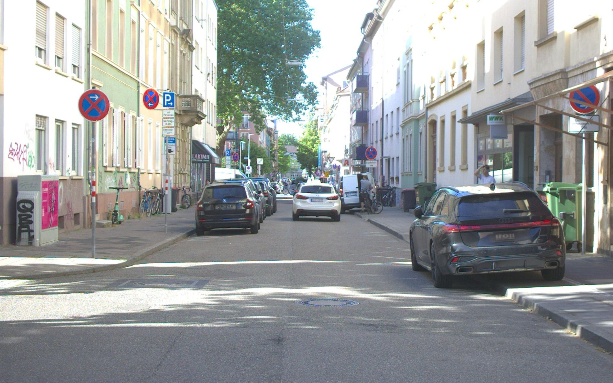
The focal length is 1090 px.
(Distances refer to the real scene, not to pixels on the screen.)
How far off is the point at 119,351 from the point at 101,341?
548mm

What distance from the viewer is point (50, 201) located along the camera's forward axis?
23.0 meters

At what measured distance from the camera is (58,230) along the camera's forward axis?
2372 centimetres

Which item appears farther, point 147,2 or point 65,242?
point 147,2

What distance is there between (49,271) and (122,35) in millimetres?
19180

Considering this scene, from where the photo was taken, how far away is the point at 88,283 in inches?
594

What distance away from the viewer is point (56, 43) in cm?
2640

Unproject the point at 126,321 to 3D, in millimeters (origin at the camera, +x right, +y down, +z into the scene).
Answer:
(-1839, 1374, 11289)

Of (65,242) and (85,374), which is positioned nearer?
(85,374)

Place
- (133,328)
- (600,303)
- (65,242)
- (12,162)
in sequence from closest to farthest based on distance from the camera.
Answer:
(133,328), (600,303), (12,162), (65,242)

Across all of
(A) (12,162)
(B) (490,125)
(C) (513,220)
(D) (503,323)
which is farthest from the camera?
(B) (490,125)

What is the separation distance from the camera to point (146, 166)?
40141 mm

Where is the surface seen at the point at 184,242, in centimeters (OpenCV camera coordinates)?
(-289, 132, 2644)

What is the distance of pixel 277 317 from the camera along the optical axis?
460 inches

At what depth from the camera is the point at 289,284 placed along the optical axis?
15.3 m

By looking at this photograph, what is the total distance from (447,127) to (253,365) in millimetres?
35806

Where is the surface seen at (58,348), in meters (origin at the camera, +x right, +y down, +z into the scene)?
(-2.18, 1.41, 9.70)

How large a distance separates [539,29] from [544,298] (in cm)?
1401

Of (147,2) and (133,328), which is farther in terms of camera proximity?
(147,2)

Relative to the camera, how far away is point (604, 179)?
20557mm

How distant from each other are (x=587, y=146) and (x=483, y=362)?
13.8 m

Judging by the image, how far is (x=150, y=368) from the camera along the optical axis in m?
8.63

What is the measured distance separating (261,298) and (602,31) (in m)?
10.7
